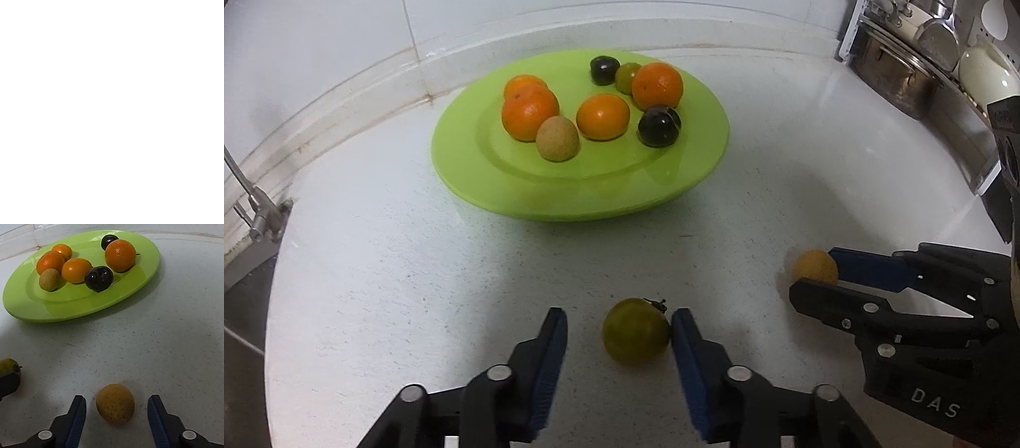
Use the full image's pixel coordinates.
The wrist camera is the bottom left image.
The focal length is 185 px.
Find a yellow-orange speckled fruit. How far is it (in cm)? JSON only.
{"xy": [115, 403], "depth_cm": 11.3}
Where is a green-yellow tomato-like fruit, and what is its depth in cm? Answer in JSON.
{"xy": [5, 368], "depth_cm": 14.0}
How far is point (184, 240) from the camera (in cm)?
27.1
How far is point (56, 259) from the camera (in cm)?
21.4
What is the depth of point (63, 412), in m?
0.136
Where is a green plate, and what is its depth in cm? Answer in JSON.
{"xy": [17, 305], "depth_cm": 19.5}
